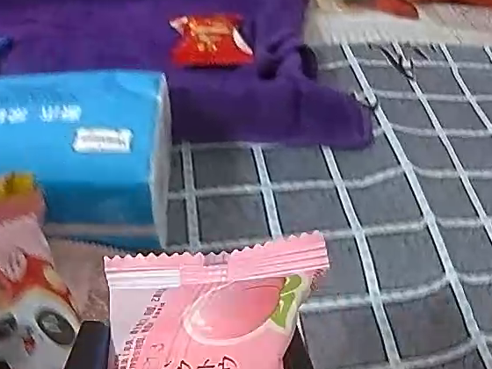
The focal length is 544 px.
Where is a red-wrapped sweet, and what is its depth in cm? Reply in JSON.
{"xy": [209, 36], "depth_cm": 37.2}
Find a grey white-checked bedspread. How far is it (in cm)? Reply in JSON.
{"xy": [485, 217], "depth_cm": 27.5}
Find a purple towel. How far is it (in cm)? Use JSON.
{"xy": [109, 24], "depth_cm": 43.7}
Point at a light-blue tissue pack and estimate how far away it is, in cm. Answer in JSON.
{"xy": [38, 147], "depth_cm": 24.6}
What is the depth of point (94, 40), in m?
0.420
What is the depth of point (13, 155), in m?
0.244
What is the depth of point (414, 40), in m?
0.418
